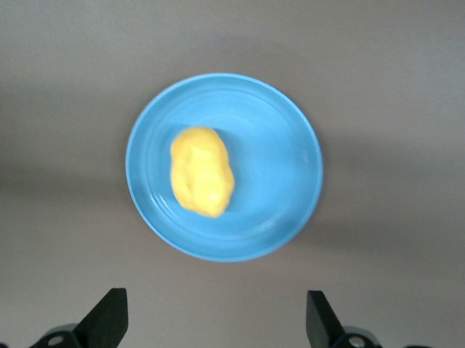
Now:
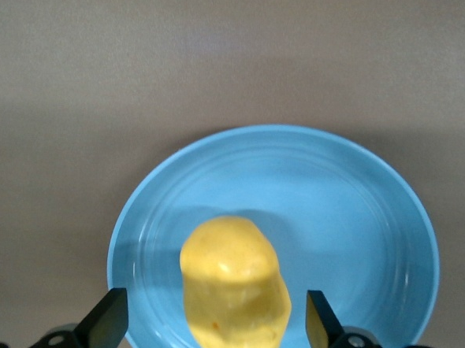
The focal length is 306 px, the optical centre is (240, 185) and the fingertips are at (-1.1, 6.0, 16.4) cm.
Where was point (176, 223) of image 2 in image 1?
[169, 134]
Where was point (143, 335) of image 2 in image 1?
[141, 198]
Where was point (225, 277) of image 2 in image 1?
[195, 154]
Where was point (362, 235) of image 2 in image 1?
[281, 146]
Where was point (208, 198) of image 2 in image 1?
[190, 119]
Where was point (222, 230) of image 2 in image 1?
[196, 130]
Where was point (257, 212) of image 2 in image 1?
[219, 129]
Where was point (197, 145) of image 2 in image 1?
[185, 81]
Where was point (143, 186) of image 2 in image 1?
[152, 106]
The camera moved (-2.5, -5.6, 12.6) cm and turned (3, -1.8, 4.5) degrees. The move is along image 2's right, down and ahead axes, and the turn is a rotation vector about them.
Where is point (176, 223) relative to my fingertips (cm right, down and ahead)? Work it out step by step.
Same point in image 1: (169, 134)
Lens distortion: small
Without the rotation = (169, 134) rotated by (-3, 1.8, -4.5) degrees = (176, 156)
Parallax in y = 156 − 223 = -67 px
Pixels from centre = 156 − 185 = -29 px
Depth = (focal length × move down − pixels from centre × move ahead) ÷ parallax = (306 × (-5.6) − (-29) × 12.6) ÷ (-67) = (-1713.6 − (-365.4)) ÷ (-67) = -1348.2 ÷ (-67) = 20.1 cm
Right of the camera = (x − centre x) × depth ÷ focal length = (176 − 240) × 20.1 ÷ 306 = -4.2 cm
Down from the camera = (y − centre y) × depth ÷ focal length = (223 − 185) × 20.1 ÷ 306 = 2.5 cm
Offset = (right, down, depth) − fingertips = (-4.2, 2.5, 20.1) − (-1.1, 6.0, 16.4) = (-3.1, -3.5, 3.7) cm
If I closed now, would that point be between the fingertips? no
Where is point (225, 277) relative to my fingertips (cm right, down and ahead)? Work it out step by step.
Same point in image 1: (195, 154)
Lens distortion: small
Without the rotation = (195, 154) rotated by (-3, 1.8, -4.5) degrees = (203, 173)
Parallax in y = 173 − 277 = -104 px
Pixels from centre = 173 − 185 = -12 px
Depth = (focal length × move down − pixels from centre × move ahead) ÷ parallax = (306 × (-5.6) − (-12) × 12.6) ÷ (-104) = (-1713.6 − (-151.2)) ÷ (-104) = -1562.4 ÷ (-104) = 15.0 cm
Right of the camera = (x − centre x) × depth ÷ focal length = (225 − 240) × 15.0 ÷ 306 = -0.7 cm
Down from the camera = (y − centre y) × depth ÷ focal length = (277 − 185) × 15.0 ÷ 306 = 4.5 cm
Offset = (right, down, depth) − fingertips = (-0.7, 4.5, 15.0) − (-1.1, 6.0, 16.4) = (0.4, -1.5, -1.4) cm
If I closed now, would that point be between the fingertips? maybe
